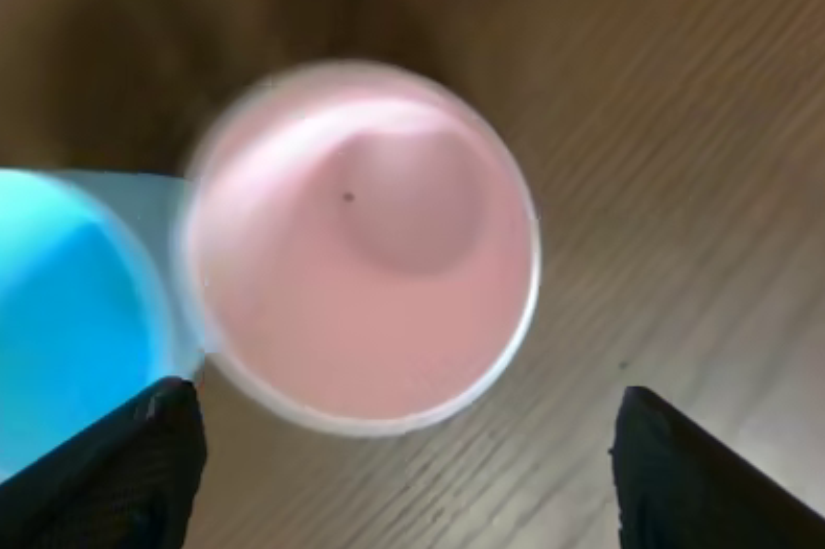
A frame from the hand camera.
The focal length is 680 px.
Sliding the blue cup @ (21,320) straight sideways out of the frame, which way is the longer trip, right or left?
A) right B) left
A)
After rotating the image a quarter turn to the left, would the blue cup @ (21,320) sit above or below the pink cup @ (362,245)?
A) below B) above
A)
